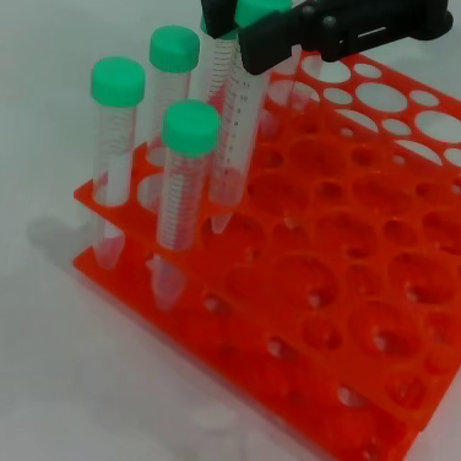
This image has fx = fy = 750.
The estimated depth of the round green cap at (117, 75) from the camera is 27.2cm.
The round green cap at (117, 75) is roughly 1.9cm across.
